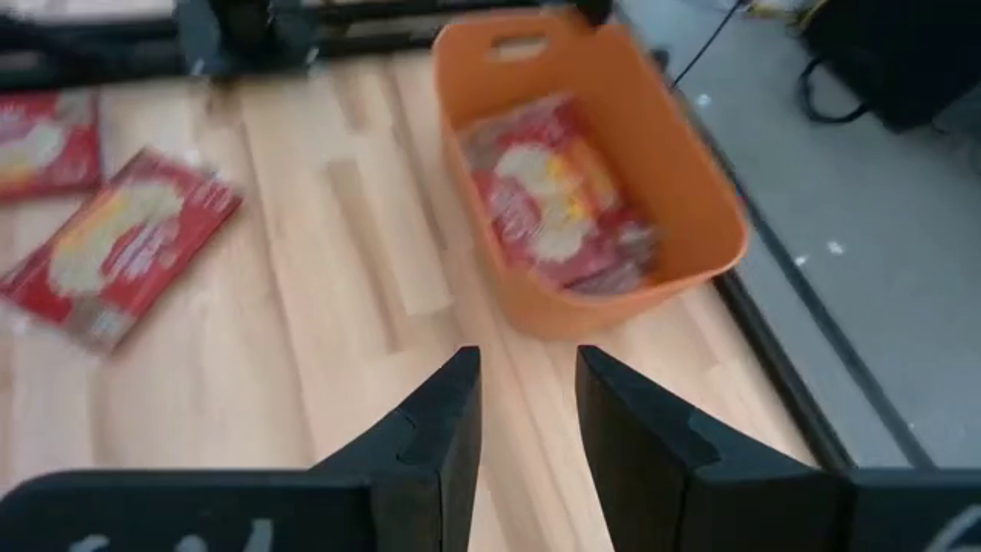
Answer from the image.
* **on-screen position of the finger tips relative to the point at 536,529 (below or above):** above
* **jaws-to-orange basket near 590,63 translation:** 0.089 meters right; 0.082 meters up; 0.423 meters forward
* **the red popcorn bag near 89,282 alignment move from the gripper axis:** 0.307 meters left; 0.075 meters down
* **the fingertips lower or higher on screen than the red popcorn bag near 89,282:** lower
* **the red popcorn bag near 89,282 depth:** 0.365 meters
